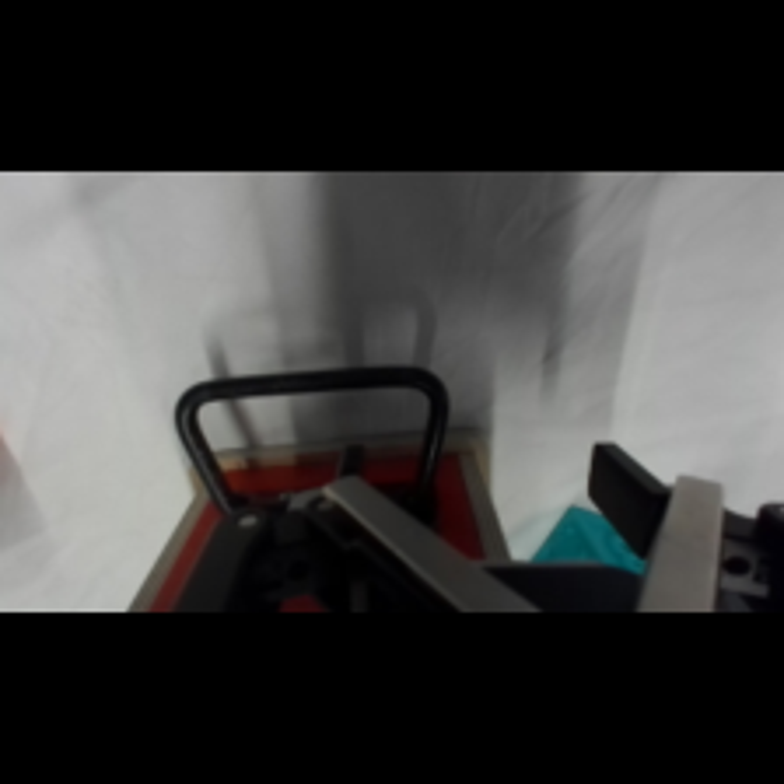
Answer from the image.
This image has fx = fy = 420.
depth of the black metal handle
Around 0.156 m

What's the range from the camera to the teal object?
Around 0.237 m

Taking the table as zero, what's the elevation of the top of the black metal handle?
Around 0.054 m

